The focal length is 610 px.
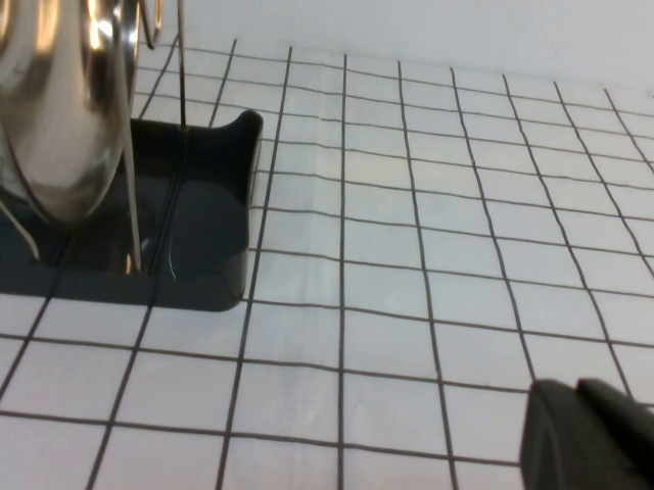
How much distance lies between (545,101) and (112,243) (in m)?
0.397

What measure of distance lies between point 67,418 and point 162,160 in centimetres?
19.6

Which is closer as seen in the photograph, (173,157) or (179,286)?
(179,286)

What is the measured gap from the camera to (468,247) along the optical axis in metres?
0.381

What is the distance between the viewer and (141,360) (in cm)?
28.7

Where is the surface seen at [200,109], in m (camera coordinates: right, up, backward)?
(-0.091, 0.115, -0.464)

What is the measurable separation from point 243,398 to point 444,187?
0.224 meters

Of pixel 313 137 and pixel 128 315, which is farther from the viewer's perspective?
pixel 313 137

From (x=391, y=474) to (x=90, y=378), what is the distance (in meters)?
0.139

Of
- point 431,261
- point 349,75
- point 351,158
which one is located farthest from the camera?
point 349,75

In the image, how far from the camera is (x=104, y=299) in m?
0.309

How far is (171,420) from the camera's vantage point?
266mm

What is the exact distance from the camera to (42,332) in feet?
0.961

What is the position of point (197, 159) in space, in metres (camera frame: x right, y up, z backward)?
(-0.082, 0.067, -0.407)

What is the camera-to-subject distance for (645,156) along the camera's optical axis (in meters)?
0.498

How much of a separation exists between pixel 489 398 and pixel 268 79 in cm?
33.3

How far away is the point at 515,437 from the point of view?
11.04 inches

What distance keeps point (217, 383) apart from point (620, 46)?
49.1 cm

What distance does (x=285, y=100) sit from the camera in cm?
49.2

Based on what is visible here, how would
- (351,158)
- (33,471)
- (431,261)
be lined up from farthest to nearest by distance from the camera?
(351,158), (431,261), (33,471)

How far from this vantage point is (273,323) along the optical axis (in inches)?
12.39

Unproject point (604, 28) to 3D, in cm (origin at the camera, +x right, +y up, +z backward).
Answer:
(25.1, 20.8, -55.0)

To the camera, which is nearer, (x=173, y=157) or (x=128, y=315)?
(x=128, y=315)
